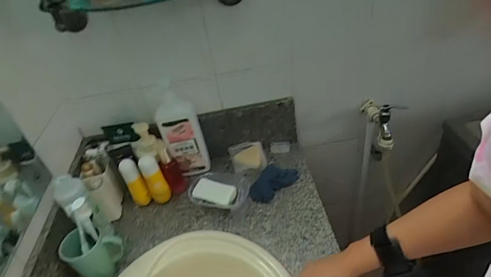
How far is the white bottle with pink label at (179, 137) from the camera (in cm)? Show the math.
Endpoints: (166, 89), (195, 175)
True size ≈ 24.6 cm
Size in pixels = sqrt((195 - 166)^2 + (175 - 89)^2) = 91 px
Focal length ≈ 330 px
Depth = focal length * true size / size in pixels = 330 * 24.6 / 91 = 89.2 cm
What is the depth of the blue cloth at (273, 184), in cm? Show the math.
Endpoints: (253, 200), (295, 169)
True size ≈ 14.0 cm
Size in pixels = sqrt((295 - 253)^2 + (200 - 169)^2) = 52 px
Depth = focal length * true size / size in pixels = 330 * 14.0 / 52 = 88.8 cm
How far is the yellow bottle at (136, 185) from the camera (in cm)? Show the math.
Endpoints: (123, 159), (146, 205)
True size ≈ 13.4 cm
Size in pixels = sqrt((146 - 123)^2 + (205 - 159)^2) = 51 px
Depth = focal length * true size / size in pixels = 330 * 13.4 / 51 = 86.7 cm
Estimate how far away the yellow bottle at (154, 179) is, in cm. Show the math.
Endpoints: (144, 155), (165, 203)
True size ≈ 13.3 cm
Size in pixels = sqrt((165 - 144)^2 + (203 - 155)^2) = 52 px
Depth = focal length * true size / size in pixels = 330 * 13.3 / 52 = 84.4 cm
